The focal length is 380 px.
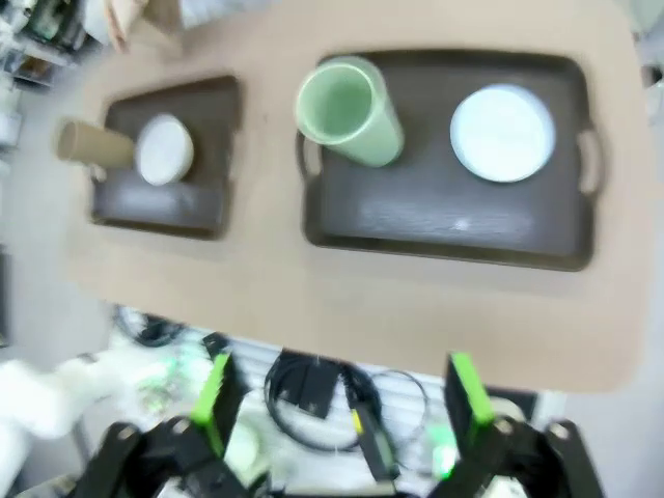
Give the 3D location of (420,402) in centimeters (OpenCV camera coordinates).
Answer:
(17.4, 25.2, 62.2)

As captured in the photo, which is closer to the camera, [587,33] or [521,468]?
[521,468]

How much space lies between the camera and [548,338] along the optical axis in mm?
419

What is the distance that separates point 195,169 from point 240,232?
167 mm

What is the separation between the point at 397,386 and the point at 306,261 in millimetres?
279

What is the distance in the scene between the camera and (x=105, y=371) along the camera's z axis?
27.62 inches

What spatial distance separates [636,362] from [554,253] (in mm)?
196

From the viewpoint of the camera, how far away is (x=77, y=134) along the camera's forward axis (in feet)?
1.76

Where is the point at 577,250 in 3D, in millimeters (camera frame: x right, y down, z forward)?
(316, -11, 396)

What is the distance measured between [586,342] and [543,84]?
13.42 inches

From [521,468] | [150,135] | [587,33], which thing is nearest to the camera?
[521,468]

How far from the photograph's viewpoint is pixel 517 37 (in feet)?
1.35

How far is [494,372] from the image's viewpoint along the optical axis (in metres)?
0.45

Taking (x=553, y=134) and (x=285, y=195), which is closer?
(x=553, y=134)

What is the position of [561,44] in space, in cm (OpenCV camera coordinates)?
(32.7, -29.4, 38.2)

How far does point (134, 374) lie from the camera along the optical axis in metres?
0.75

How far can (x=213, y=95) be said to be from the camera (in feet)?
2.11

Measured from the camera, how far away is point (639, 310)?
358 millimetres

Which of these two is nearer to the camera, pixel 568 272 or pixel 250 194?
pixel 568 272

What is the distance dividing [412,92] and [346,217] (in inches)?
8.02

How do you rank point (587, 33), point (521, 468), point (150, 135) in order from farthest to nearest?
point (150, 135), point (587, 33), point (521, 468)

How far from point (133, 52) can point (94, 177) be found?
0.34 meters

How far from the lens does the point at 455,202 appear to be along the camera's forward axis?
46.8 centimetres
